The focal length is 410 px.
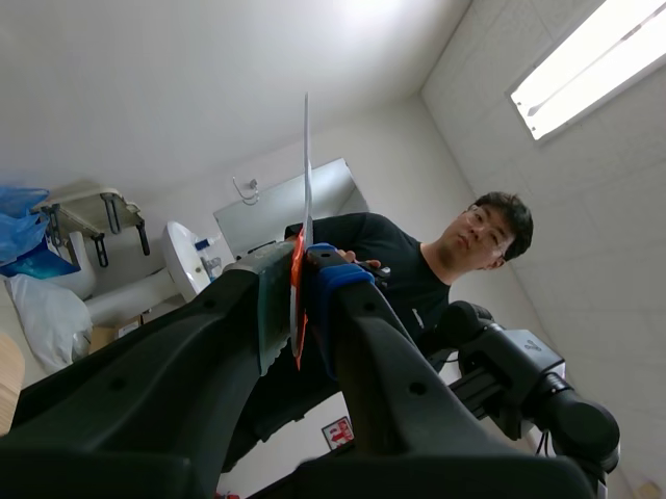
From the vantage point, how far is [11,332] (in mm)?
1586

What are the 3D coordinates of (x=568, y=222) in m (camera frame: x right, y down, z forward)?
(1.124, -0.118, 1.982)

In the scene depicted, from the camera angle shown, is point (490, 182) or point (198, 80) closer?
point (198, 80)

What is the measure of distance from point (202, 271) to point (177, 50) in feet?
4.17

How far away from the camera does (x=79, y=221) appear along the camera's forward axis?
2.02 metres

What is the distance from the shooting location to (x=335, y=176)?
262.2 cm

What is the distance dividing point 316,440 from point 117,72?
216.2 cm

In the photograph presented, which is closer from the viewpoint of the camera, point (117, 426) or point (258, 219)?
point (117, 426)

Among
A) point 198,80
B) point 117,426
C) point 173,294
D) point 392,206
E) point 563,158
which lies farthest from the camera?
point 392,206

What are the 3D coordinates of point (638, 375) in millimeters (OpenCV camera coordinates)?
(1513, 653, 2032)

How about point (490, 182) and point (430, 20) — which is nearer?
point (430, 20)

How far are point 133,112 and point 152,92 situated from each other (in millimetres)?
133

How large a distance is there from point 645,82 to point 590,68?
20.8cm

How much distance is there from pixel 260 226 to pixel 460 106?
1435 mm

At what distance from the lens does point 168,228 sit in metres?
2.11

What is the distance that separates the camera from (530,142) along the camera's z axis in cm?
195.8

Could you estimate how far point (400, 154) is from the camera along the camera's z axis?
262.9 cm

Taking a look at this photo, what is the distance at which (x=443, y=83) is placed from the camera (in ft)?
7.73

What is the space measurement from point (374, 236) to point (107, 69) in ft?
3.49

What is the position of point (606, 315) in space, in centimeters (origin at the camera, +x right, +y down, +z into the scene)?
(134.9, 34.7, 203.7)

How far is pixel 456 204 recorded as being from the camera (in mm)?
2672

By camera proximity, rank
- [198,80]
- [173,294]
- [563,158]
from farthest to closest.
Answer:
[173,294]
[563,158]
[198,80]

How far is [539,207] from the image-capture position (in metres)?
2.12
